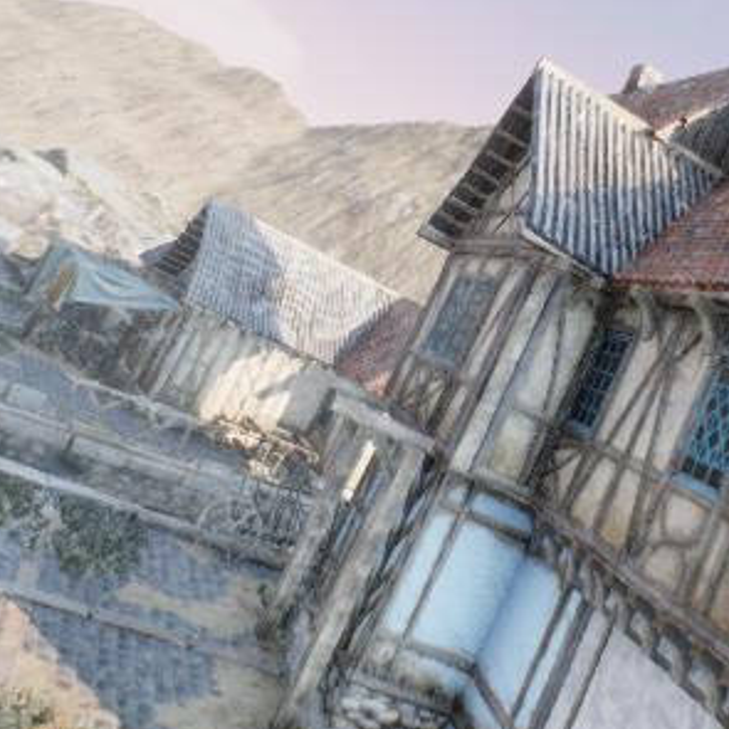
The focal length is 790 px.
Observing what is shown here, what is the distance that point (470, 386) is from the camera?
10.6m

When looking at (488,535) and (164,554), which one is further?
(164,554)

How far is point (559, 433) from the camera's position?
10444mm

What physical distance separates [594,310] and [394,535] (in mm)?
4123

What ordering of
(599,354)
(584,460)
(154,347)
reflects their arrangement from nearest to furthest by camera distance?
(584,460) < (599,354) < (154,347)

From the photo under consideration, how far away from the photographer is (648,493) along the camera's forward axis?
8327 millimetres

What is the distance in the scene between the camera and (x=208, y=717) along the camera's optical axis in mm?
11000

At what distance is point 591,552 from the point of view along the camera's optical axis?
8.79 metres

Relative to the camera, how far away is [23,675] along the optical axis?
33.2 ft

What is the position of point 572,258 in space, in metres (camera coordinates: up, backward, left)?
(1.37, -9.72, -2.66)

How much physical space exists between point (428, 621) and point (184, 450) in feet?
40.7

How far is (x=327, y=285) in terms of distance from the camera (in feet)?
88.9

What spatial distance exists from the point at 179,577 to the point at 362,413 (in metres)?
5.61

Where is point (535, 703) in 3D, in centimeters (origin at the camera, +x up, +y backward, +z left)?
(-378, -986, -205)

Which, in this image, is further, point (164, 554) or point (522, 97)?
point (164, 554)

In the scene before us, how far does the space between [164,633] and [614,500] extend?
682 cm

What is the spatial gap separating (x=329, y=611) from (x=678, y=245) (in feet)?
21.5

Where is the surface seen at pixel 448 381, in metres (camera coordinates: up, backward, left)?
(-0.17, -11.44, -1.26)

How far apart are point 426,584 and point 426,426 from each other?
2024mm

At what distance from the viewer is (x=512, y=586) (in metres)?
11.3

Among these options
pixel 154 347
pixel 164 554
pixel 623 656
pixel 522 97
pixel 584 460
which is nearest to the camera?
pixel 623 656

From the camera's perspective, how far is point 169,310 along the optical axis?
24313 mm

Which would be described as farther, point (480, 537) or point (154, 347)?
point (154, 347)
